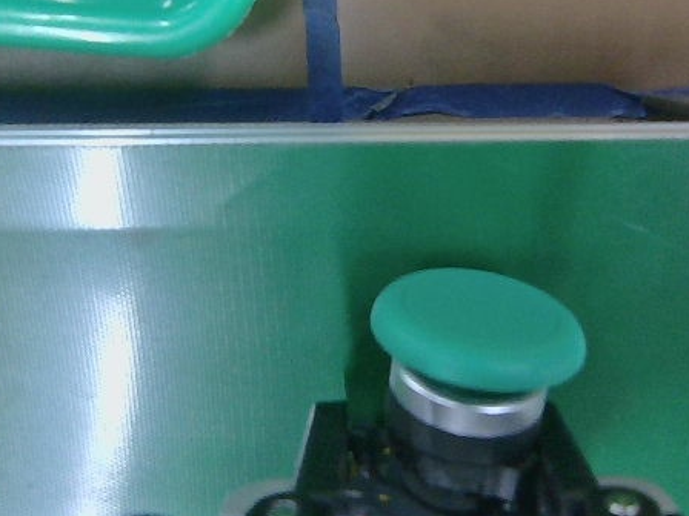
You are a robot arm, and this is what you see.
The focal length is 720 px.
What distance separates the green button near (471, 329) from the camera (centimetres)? Approx. 13 centimetres.
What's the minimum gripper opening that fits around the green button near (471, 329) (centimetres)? Approx. 4 centimetres.
